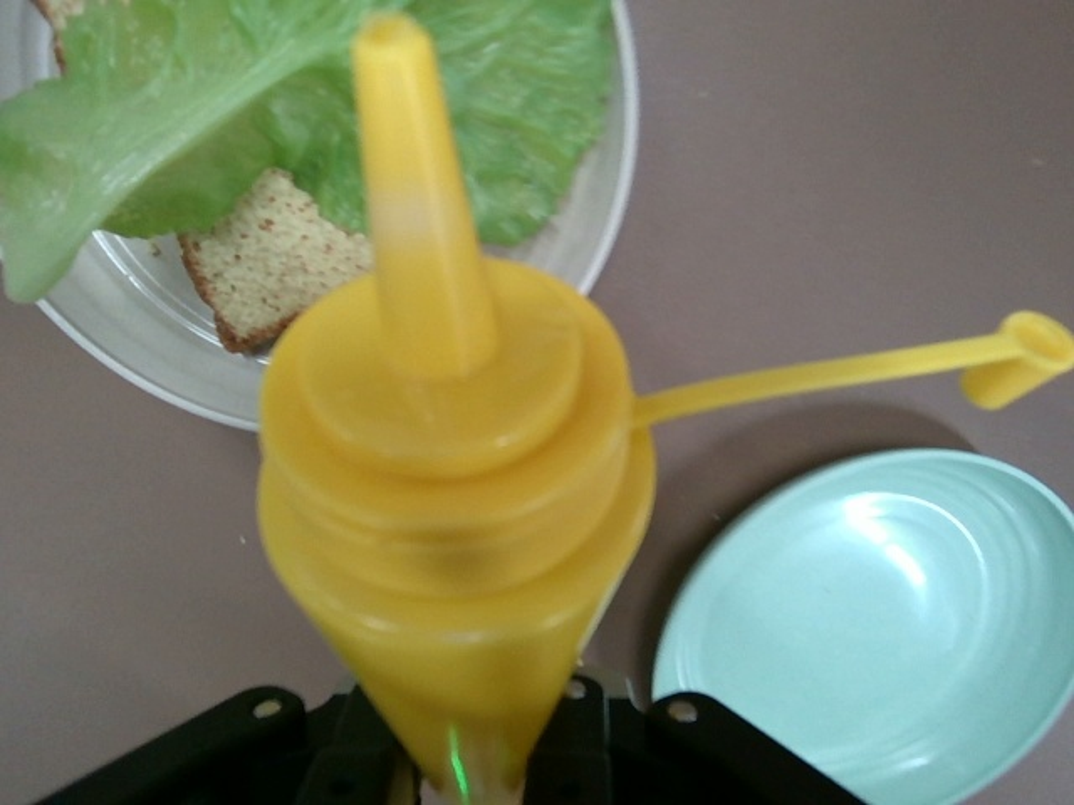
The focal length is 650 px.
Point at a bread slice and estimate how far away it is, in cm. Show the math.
Pixel: (274, 255)
Endpoints: (206, 301), (322, 218)
Size in pixels = √((322 − 206)² + (301 − 218)²) = 143 px
True size ≈ 4.6 cm
Distance from the camera = focal length × true size ÷ size in pixels = 650 × 4.6 ÷ 143 = 20.9 cm
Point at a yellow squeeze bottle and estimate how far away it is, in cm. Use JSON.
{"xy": [460, 473], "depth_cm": 7.1}
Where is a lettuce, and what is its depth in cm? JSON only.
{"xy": [185, 96], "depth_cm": 15.4}
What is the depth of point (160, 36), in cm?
15.3
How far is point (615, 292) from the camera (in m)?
0.242
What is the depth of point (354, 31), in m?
0.161
